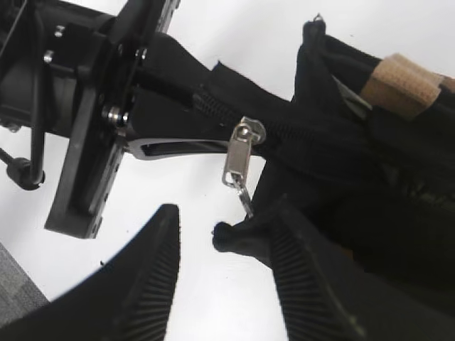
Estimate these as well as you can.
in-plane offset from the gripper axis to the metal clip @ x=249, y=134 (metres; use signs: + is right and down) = (0.009, -0.027)
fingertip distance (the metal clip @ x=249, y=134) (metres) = 0.036
